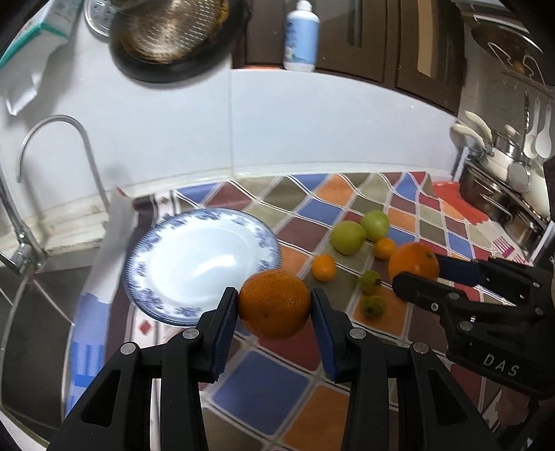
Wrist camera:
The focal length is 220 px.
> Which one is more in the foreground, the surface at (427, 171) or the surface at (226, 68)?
It's the surface at (226, 68).
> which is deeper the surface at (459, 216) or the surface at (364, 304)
My answer is the surface at (459, 216).
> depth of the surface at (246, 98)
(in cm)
Looks like 32.7 cm.
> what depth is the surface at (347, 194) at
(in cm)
Estimated at 44.8 cm.
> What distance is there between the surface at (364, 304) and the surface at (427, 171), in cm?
Best guess: 53.8 cm.
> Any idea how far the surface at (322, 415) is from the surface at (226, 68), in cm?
Roughly 46.9 cm.
